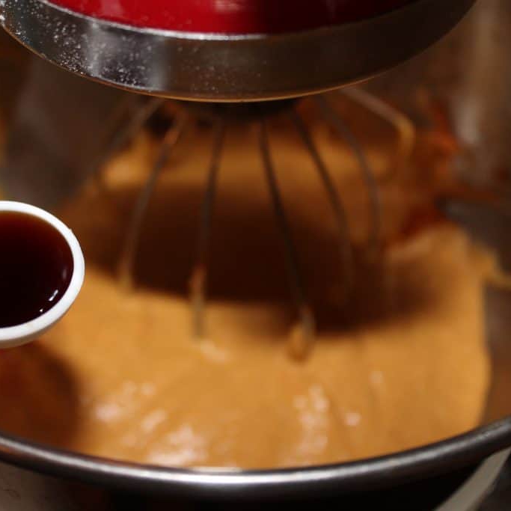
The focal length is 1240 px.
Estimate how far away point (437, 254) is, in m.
0.37
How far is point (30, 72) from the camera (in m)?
0.36
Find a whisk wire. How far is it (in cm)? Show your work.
Position in the image: (290, 258)
Opposite edges: (262, 120), (304, 357)
Span in the image = √((304 - 262)² + (357 - 120)²) = 241 px
Physical span ≈ 6.6 cm
Distance = focal length × physical span / span in the image = 1240 × 6.6 / 241 = 34.0 cm
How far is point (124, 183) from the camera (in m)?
0.39
